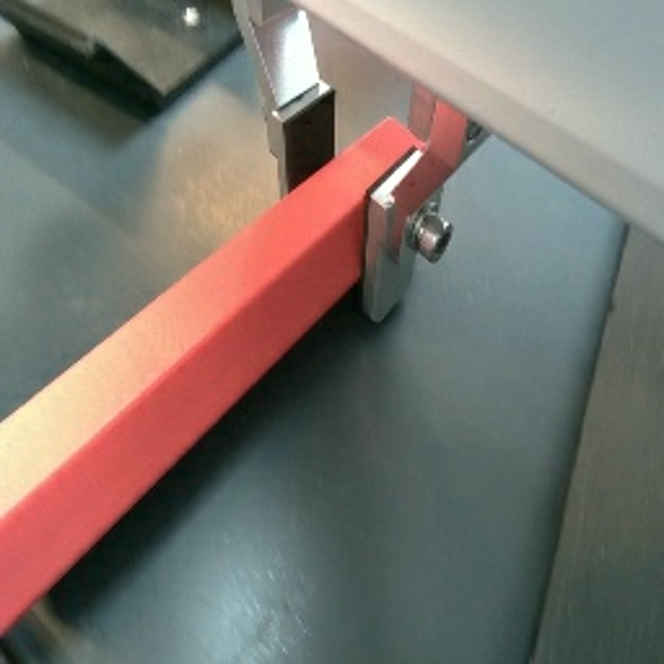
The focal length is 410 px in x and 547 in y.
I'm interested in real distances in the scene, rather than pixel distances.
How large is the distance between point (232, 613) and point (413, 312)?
93mm

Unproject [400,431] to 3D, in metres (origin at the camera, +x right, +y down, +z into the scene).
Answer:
(0.024, 0.023, 0.126)

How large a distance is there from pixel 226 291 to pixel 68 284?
7.8cm

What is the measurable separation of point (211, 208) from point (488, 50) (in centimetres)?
13.0

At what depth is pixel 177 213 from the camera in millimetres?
169

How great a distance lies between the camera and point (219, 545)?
111mm

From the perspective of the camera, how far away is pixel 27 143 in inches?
7.48

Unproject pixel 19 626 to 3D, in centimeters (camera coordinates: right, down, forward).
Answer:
(-7.7, 5.6, 10.2)

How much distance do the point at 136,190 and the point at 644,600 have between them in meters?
0.196

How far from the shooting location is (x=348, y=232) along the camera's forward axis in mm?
134

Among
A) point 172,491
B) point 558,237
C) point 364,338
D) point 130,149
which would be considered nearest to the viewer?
point 172,491

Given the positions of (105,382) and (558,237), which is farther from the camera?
(558,237)

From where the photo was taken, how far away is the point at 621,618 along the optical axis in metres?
0.085

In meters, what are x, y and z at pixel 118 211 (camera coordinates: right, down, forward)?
(-0.087, -0.038, 0.170)

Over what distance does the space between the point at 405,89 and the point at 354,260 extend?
11.3 centimetres

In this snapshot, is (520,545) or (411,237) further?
(411,237)

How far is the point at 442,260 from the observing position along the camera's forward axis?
159 mm

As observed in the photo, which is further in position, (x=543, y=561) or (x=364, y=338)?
(x=364, y=338)

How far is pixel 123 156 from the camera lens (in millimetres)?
186

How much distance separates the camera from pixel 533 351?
5.53 inches

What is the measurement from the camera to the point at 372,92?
8.37 inches

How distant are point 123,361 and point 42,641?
5.5cm

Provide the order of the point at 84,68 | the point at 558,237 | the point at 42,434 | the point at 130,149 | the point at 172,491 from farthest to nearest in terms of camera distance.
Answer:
the point at 84,68, the point at 130,149, the point at 558,237, the point at 172,491, the point at 42,434
